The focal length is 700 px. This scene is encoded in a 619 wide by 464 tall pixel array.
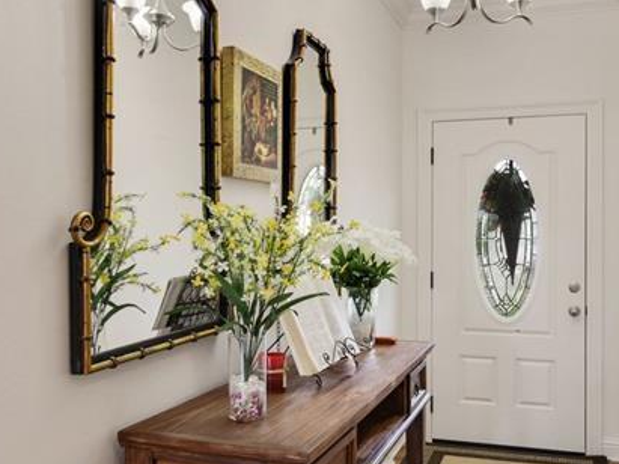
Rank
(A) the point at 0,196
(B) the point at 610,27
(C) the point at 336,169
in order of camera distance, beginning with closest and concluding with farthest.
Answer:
(A) the point at 0,196
(C) the point at 336,169
(B) the point at 610,27

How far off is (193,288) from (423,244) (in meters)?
2.68

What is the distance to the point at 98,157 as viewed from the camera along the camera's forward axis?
4.62ft

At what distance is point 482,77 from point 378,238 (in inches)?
86.0

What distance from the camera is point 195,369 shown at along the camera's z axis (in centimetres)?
181

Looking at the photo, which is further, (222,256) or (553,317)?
(553,317)

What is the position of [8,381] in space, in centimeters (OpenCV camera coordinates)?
(-52, 26, 120)

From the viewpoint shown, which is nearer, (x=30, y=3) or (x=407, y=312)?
(x=30, y=3)

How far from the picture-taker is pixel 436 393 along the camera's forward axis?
422 cm

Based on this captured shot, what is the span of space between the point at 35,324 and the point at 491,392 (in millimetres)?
3377

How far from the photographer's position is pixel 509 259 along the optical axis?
4120 millimetres

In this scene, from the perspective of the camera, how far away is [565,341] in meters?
4.02

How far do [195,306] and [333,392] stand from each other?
43cm

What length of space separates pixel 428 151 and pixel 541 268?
0.97 metres

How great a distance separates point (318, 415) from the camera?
5.29 feet

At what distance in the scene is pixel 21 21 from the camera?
125 cm

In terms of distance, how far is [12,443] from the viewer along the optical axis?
1212 millimetres

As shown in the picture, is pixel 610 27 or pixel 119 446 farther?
pixel 610 27

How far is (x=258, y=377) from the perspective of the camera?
1.58m

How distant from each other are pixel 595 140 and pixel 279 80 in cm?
237

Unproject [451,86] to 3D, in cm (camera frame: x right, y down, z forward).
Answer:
(86, -88, 423)

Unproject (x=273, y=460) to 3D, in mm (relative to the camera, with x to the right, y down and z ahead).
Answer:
(-69, 438, 1332)

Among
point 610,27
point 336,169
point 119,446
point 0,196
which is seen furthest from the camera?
point 610,27
